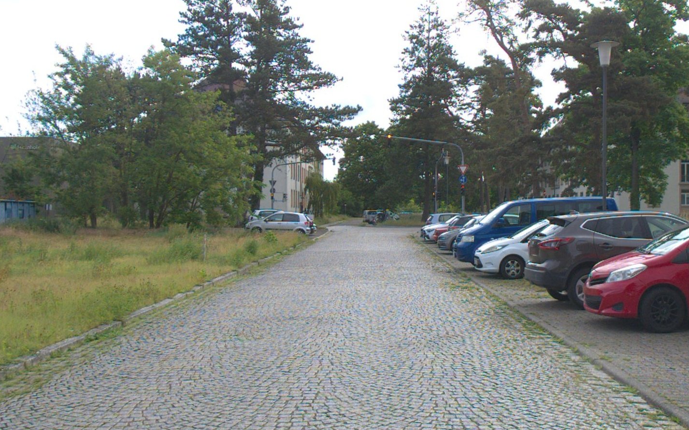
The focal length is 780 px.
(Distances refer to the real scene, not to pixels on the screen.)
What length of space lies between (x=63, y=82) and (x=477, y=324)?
36645 mm

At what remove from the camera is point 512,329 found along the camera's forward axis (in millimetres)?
10890

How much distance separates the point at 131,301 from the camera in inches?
489

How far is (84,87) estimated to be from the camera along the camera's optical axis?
43367mm

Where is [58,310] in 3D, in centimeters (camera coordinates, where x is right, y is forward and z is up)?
(-413, 1146, -132)

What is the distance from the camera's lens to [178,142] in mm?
42427

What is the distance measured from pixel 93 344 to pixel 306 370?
3.53m

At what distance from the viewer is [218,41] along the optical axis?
63.4 metres

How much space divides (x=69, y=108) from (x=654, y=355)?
3754cm

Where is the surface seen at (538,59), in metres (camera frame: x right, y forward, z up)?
(11.30, 45.03, 8.69)

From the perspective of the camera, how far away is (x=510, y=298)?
14545 mm

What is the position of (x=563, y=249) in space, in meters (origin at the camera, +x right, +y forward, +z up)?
(3.68, 13.01, -0.55)

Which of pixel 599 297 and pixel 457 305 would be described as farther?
pixel 457 305

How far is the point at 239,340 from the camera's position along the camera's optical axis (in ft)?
32.3

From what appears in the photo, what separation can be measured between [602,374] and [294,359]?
3189mm

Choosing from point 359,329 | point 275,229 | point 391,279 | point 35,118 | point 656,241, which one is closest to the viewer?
point 359,329

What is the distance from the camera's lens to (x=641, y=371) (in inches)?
306

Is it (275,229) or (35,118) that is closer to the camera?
(275,229)

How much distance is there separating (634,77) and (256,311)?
48498 millimetres

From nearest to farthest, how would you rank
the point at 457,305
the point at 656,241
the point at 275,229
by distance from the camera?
the point at 656,241 < the point at 457,305 < the point at 275,229

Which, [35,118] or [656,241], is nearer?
[656,241]

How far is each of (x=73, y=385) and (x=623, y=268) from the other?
7.18m

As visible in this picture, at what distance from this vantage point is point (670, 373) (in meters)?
7.76
